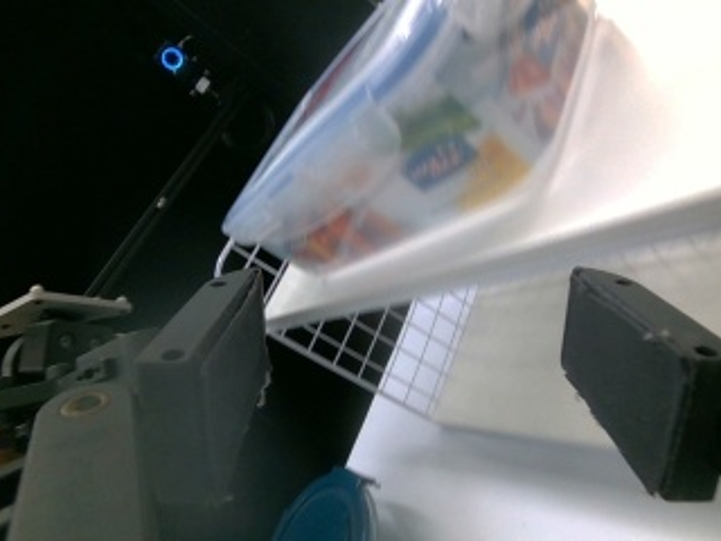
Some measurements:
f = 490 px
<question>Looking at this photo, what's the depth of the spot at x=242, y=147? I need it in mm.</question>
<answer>It's roughly 1494 mm from the lens.</answer>
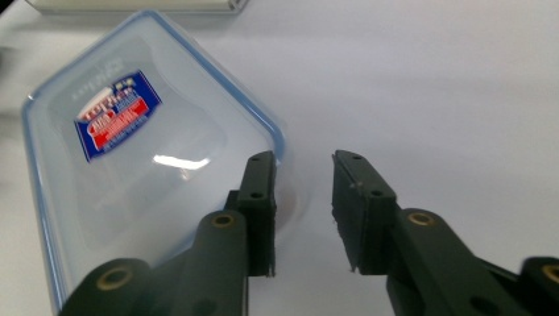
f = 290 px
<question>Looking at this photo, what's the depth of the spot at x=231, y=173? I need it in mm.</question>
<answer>It's roughly 199 mm from the lens.</answer>
